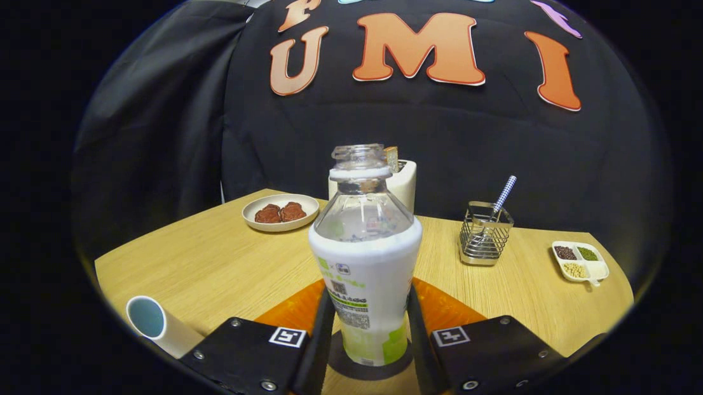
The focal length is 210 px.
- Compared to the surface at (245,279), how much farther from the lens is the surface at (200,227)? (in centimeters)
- 16.6 cm
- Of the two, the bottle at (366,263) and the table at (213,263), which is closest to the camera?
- the bottle
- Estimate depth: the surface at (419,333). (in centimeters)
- 7.4 cm
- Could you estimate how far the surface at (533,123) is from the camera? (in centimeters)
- 30.1 cm
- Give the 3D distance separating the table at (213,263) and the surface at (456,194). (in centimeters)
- 55.4 cm
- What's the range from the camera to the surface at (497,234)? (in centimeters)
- 27.1 cm
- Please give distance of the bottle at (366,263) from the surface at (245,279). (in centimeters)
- 28.6 cm
